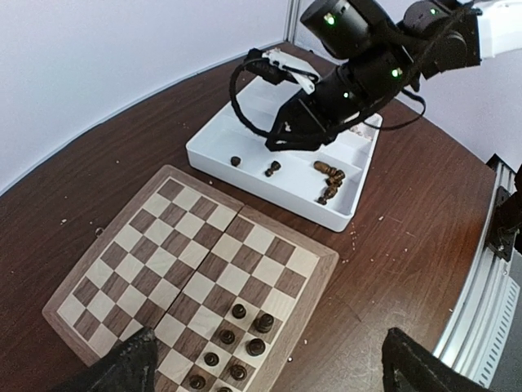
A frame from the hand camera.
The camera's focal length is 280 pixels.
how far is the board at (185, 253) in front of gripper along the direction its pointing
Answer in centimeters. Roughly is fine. 21 centimeters along the approach axis.
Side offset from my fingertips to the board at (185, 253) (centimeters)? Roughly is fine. I'd say 11 centimeters to the left.
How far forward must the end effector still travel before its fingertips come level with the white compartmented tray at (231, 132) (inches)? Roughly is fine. 17 inches or so.
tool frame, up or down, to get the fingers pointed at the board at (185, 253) It's down in the gripper's frame.
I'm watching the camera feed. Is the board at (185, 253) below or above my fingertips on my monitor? The board at (185, 253) appears above the fingertips in the camera image.
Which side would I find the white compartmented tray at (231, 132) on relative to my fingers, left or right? Left, judging by the image.
